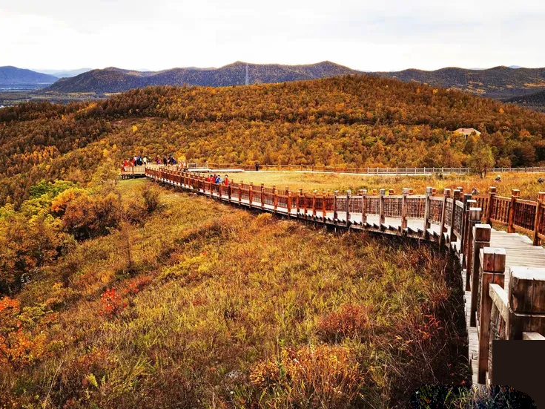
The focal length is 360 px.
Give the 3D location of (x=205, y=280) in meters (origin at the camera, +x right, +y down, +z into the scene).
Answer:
(-2.04, 2.31, 10.85)

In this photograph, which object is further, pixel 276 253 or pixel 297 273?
pixel 276 253

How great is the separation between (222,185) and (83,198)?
1052cm

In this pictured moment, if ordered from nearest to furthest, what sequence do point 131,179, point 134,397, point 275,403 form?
point 275,403 → point 134,397 → point 131,179

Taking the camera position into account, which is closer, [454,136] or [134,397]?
[134,397]

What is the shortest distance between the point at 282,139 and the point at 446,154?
29.7 metres

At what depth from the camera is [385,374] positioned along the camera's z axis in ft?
13.8

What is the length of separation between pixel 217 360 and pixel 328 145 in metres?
59.1

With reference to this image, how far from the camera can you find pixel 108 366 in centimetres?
556

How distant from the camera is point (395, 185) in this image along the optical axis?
27.5m

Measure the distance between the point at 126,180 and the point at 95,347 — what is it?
33225mm

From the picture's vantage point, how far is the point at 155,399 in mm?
4746

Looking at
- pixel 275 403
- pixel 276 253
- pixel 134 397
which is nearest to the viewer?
pixel 275 403

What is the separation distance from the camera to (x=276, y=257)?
11743 millimetres

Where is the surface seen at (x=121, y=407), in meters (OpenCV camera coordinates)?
(-1.96, 2.64, 4.67)

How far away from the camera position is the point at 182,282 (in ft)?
37.4

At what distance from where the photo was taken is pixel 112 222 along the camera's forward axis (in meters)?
23.3

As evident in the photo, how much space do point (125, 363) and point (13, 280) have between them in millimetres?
16431

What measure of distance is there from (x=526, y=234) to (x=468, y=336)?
25.0 feet

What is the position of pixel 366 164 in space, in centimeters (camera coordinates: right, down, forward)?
(1400, -596, 5345)

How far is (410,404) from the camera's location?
10.6 feet

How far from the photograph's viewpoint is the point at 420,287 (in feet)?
22.5
